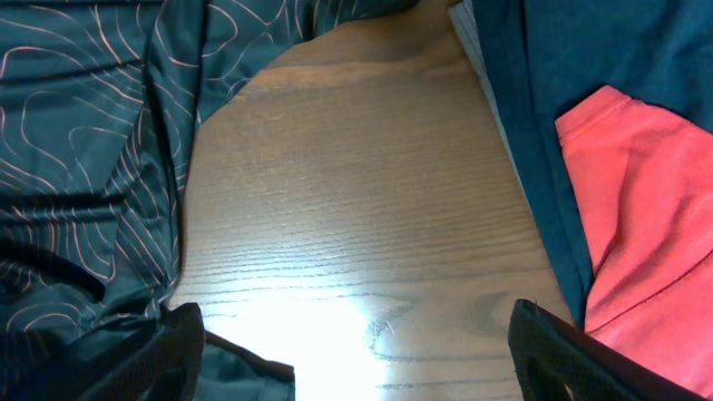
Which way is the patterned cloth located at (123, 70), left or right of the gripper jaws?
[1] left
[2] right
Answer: [1]
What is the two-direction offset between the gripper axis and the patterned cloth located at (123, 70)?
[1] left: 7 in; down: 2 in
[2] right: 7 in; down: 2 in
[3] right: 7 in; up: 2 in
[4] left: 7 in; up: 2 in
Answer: [4]
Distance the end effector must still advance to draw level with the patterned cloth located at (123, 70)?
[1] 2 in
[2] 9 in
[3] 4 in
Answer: [2]
